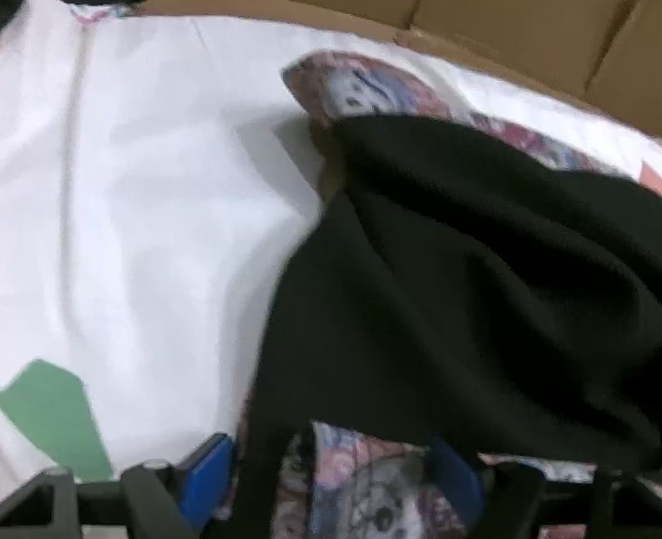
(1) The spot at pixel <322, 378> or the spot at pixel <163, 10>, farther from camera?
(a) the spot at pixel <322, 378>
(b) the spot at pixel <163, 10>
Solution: (b) the spot at pixel <163, 10>
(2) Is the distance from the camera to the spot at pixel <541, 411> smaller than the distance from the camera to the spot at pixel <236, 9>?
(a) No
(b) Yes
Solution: (b) Yes
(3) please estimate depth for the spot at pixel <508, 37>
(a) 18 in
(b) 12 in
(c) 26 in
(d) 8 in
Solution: (a) 18 in
